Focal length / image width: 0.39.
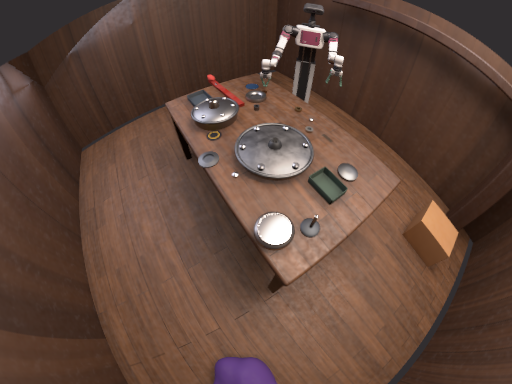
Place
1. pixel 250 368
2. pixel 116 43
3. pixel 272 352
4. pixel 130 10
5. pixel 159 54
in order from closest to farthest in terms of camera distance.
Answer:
1. pixel 250 368
2. pixel 272 352
3. pixel 130 10
4. pixel 116 43
5. pixel 159 54

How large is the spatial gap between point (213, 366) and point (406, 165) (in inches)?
119.68

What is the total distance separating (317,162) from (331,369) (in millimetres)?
1522

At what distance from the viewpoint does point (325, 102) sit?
2803 millimetres

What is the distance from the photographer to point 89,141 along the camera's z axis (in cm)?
233.5

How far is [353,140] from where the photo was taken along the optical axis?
1227 mm

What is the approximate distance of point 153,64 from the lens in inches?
86.68

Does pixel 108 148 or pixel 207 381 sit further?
pixel 108 148

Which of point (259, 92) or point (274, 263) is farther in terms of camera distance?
point (259, 92)

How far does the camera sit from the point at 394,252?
4.854ft

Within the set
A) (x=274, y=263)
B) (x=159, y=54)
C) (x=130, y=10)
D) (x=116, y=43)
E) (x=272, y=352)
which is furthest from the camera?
(x=159, y=54)

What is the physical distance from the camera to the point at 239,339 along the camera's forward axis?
3.755ft

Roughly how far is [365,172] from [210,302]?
1405 mm

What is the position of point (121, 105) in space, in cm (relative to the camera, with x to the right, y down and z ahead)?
(-207.4, -133.4, 234.1)

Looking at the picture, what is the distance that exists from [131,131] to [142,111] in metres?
0.464

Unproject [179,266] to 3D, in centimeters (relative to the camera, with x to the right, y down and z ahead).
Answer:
(-62.3, 60.7, 144.5)

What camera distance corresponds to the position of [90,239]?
1512mm

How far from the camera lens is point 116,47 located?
1660 mm

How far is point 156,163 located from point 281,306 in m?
1.944

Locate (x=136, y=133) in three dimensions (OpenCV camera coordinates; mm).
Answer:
(-1724, -844, 2398)

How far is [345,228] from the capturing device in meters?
0.873

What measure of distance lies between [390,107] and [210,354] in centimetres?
319.9

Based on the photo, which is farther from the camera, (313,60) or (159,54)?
(159,54)
